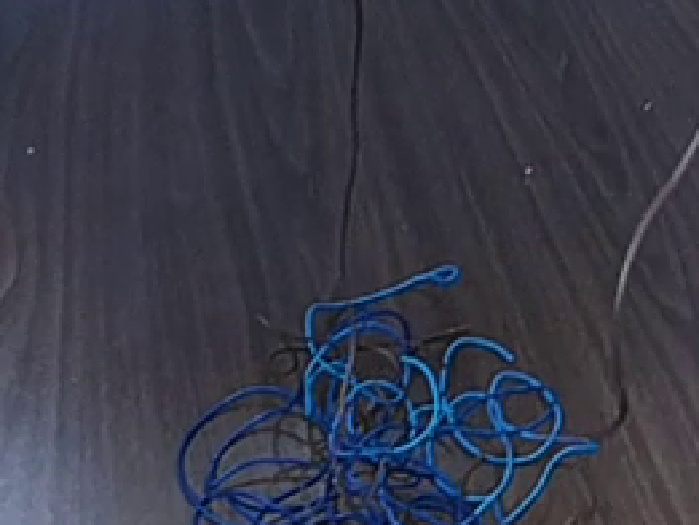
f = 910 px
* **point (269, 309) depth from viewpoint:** 494 millimetres
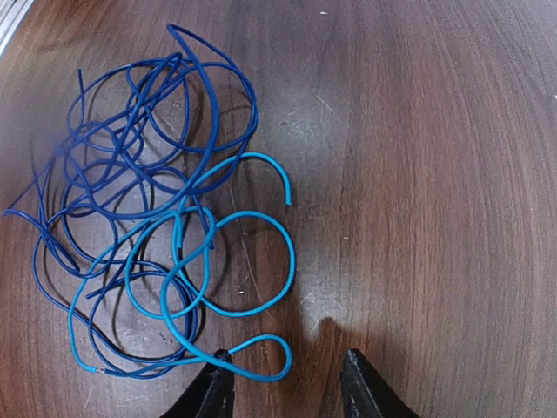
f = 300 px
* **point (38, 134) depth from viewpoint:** 141 millimetres
